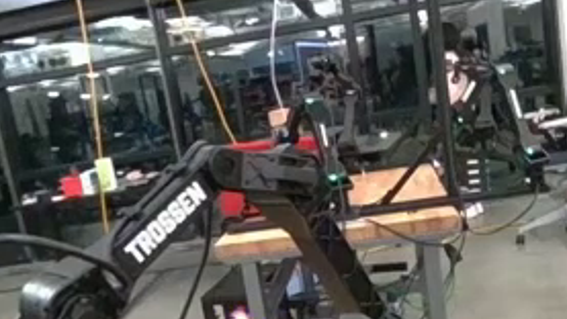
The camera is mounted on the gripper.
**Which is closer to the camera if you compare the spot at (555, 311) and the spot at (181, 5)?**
spot at (555, 311)

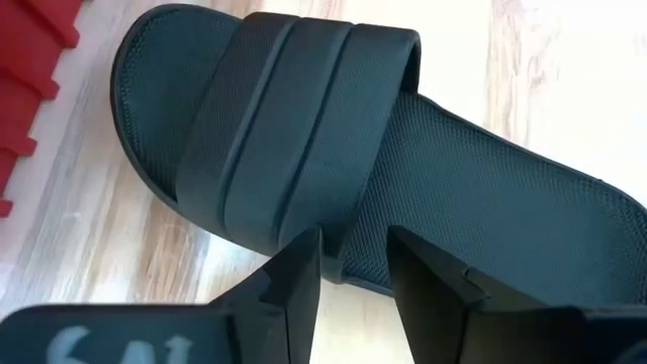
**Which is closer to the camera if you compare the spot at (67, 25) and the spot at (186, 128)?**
spot at (186, 128)

